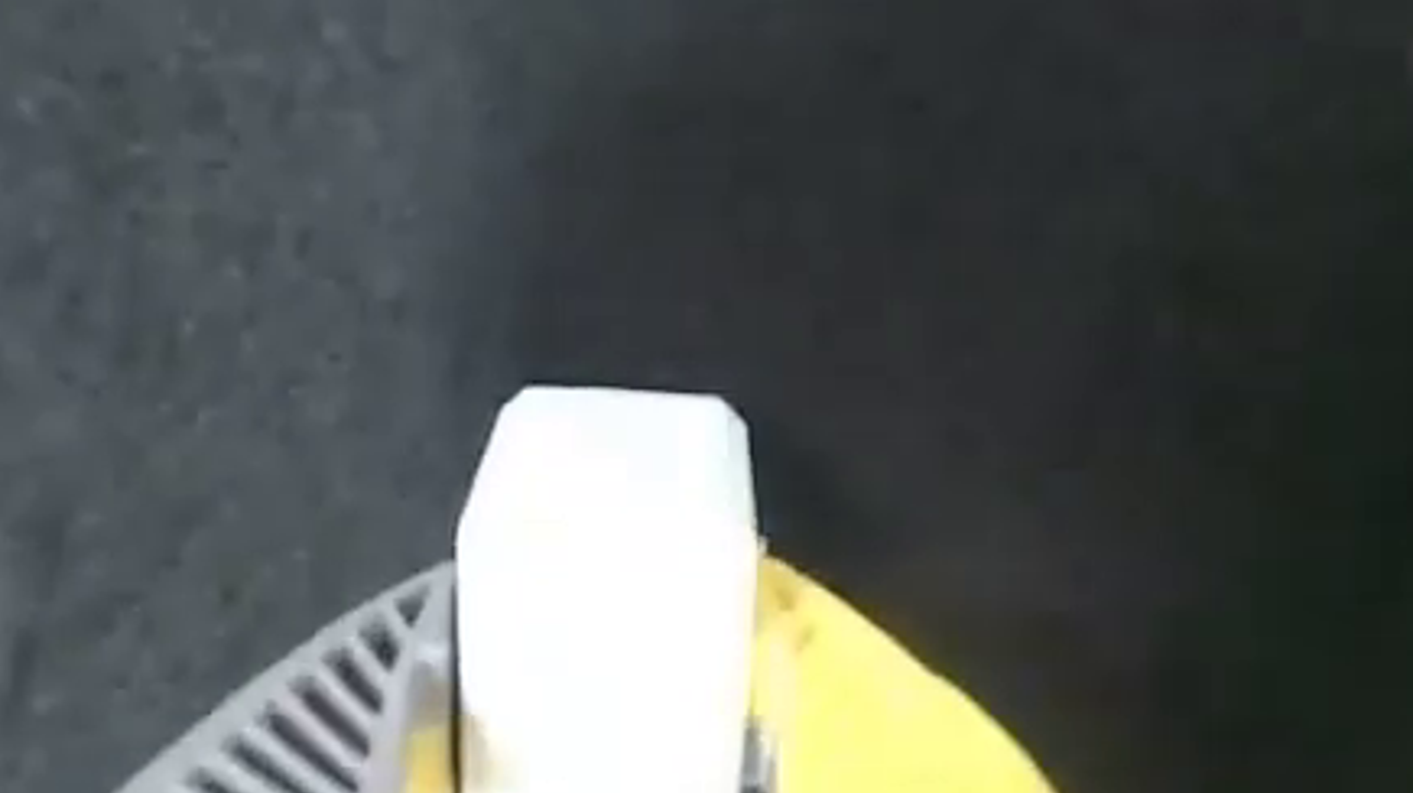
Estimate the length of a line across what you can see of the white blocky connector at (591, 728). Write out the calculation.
True size ≈ 2.2 cm
Edges: (461, 720), (743, 739)
Apparent size = √((743 - 461)² + (739 - 720)²) = 283 px
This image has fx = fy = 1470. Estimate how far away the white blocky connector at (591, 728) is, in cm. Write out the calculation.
Distance = focal length · true size / apparent size = 1470 · 2.2 / 283 = 11.4 cm
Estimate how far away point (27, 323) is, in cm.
12.6
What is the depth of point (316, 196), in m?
0.122
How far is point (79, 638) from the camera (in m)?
0.137
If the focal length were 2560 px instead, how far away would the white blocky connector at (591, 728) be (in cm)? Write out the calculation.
Distance = focal length · true size / apparent size = 2560 · 2.2 / 283 = 19.9 cm
